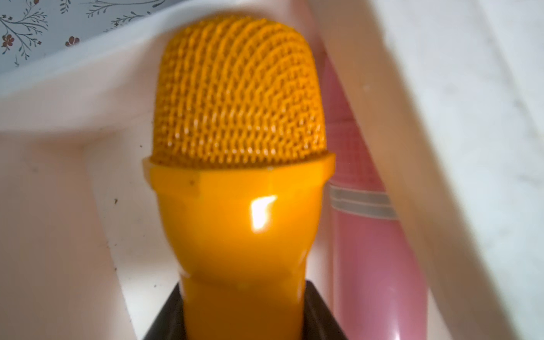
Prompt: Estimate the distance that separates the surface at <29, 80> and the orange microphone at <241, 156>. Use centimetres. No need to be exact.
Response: Best guess: 5 centimetres.

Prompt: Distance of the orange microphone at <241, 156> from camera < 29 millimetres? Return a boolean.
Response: False

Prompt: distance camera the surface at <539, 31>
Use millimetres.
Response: Its depth is about 51 millimetres.

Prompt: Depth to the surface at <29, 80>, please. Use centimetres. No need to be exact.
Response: It's 5 centimetres away.

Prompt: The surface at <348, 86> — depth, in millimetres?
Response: It's about 61 millimetres away.

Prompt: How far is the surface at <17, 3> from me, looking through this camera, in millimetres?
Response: The camera is 243 millimetres from the surface at <17, 3>.

